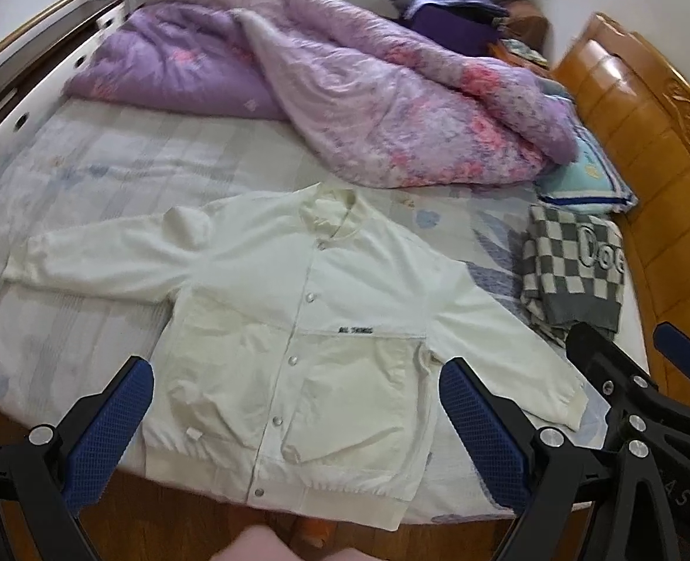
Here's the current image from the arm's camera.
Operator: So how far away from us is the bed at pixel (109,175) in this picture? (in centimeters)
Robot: 72.1 cm or so.
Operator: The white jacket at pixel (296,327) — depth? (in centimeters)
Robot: Its depth is about 64.6 cm.
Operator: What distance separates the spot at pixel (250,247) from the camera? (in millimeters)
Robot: Maybe 699 mm.
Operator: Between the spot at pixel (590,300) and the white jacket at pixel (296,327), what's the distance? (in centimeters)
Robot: 69.2 cm or so.
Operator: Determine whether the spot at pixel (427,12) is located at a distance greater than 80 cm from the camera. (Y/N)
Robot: Y
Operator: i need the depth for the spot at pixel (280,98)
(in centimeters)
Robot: Maybe 86.4 cm.
